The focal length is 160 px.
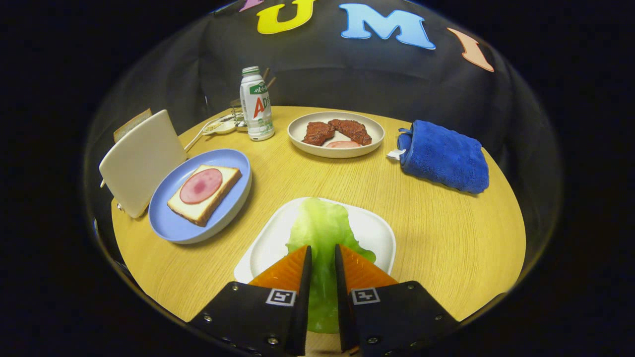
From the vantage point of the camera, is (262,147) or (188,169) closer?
(188,169)

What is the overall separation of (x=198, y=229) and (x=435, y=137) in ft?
1.390

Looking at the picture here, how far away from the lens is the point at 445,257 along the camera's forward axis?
13.0 centimetres

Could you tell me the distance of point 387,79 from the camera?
435mm

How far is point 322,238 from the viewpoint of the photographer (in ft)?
0.460

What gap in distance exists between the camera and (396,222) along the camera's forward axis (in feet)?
0.598

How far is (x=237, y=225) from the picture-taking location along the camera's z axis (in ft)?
0.559

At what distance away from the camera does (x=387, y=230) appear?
0.548ft

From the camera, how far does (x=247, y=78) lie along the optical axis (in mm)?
237

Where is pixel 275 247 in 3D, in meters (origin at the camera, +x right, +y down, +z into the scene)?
(-0.050, 0.081, 0.153)

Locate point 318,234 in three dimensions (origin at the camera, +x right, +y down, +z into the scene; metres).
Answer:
(-0.004, 0.057, 0.143)

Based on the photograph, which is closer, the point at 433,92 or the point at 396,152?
the point at 396,152

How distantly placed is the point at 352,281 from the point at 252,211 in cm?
15.7

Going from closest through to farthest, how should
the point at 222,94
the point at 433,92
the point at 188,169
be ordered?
1. the point at 188,169
2. the point at 433,92
3. the point at 222,94

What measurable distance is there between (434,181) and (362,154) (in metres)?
0.153

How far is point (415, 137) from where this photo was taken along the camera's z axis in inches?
9.53

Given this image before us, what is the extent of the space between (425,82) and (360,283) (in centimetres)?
68.5

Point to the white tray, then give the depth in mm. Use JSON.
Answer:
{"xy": [372, 228], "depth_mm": 174}
